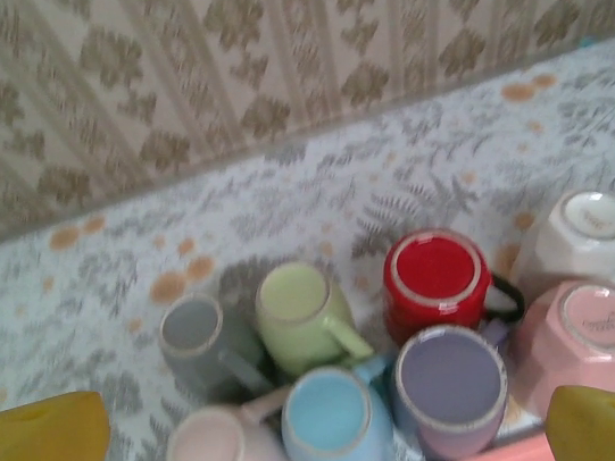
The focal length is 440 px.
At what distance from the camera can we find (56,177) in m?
0.584

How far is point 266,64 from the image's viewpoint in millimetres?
547

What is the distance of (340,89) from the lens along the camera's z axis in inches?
23.64

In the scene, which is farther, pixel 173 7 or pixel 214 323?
pixel 173 7

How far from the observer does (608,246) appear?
305 millimetres

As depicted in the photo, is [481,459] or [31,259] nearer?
[481,459]

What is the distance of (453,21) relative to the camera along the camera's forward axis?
0.569 m

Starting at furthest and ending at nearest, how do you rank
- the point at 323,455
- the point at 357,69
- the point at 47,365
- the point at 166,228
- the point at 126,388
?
the point at 357,69 → the point at 166,228 → the point at 47,365 → the point at 126,388 → the point at 323,455

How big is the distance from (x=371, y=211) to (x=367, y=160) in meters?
0.082

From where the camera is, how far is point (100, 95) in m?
0.520

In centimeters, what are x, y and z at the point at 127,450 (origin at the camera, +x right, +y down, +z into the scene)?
(-16.1, 19.8, 39.1)

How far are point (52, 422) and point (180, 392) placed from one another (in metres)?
0.365

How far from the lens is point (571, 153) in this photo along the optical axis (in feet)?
1.638

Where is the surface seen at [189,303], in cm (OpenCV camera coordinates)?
(-9.4, 5.8, 35.1)

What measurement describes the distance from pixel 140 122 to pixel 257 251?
22.8cm

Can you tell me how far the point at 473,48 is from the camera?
1.994 ft

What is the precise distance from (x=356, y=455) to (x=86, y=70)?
0.476 meters

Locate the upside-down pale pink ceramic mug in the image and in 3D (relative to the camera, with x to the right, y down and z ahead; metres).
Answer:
(596, 320), at (0.186, 0.058, 0.277)
